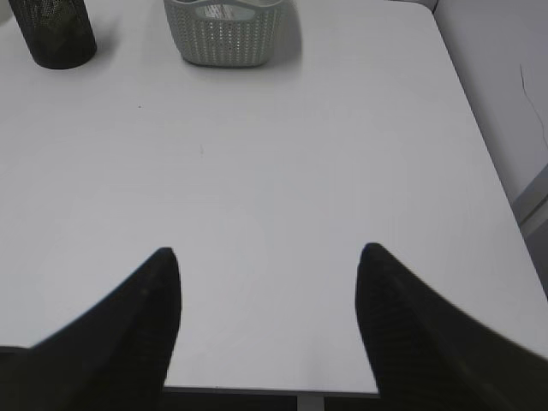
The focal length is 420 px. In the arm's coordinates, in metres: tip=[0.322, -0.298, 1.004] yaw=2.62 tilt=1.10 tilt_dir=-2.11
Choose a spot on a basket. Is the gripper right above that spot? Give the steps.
Basket: at (221, 33)
Spot straight below the gripper: below the picture
Offset right in the picture ~ -0.046 m
Offset up in the picture ~ 0.396 m
Picture right, in the arm's axes = (cos(yaw), sin(yaw)) = (cos(2.62), sin(2.62)) = (-0.867, 0.498)
Picture up, in the arm's axes = (-sin(yaw), cos(yaw)) = (-0.498, -0.867)
Move = offset right * picture right + offset up * picture up = -0.046 * (-0.867, 0.498) + 0.396 * (-0.498, -0.867) = (-0.157, -0.366) m
New position = tip + move = (0.322, -0.298) + (-0.157, -0.366) = (0.165, -0.664) m
Length of the move = sqrt((-0.157)**2 + (-0.366)**2) = 0.398 m
Lined up (within 0.02 m)? 0.398 >= 0.02, so no
